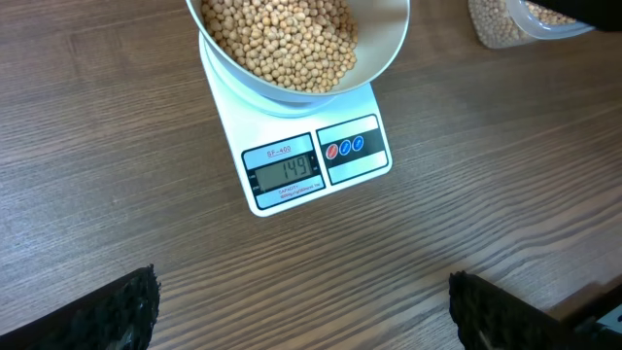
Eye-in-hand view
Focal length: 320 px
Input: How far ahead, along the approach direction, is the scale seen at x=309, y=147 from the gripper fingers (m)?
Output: 0.208 m
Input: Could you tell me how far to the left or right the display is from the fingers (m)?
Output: 0.030 m to the left
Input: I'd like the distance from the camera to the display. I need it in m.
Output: 0.289 m
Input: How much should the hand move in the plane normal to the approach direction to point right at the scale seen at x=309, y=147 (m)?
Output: 0.003 m to the left and 0.035 m down
